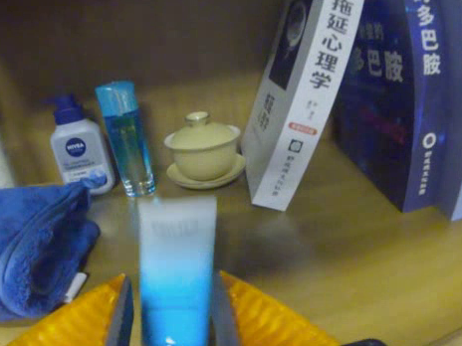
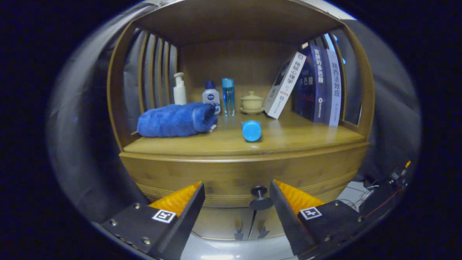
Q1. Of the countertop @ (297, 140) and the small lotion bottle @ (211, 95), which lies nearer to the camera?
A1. The countertop

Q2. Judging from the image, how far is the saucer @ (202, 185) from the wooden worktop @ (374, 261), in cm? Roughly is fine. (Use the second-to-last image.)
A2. 19 centimeters

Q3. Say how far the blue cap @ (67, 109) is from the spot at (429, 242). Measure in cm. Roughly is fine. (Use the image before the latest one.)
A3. 37 centimeters

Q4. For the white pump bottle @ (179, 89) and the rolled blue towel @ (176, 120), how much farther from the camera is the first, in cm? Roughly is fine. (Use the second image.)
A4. 16 centimeters

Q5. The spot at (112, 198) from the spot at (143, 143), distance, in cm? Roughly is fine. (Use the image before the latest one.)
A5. 8 centimeters

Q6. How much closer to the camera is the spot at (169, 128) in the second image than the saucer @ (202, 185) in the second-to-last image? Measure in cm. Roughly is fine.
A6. 11 centimeters

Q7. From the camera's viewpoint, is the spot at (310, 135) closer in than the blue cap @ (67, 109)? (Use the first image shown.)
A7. Yes

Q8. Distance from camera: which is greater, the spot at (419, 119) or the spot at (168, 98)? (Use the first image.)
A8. The spot at (168, 98)

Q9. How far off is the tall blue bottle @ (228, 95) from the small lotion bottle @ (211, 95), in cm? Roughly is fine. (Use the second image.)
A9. 6 centimeters

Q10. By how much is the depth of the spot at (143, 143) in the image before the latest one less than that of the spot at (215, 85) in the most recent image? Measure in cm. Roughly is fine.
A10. 14 centimeters

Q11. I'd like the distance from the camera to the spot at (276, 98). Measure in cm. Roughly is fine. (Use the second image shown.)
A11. 33 centimeters

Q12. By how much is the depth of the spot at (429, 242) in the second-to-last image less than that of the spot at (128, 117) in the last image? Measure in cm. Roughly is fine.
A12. 25 centimeters

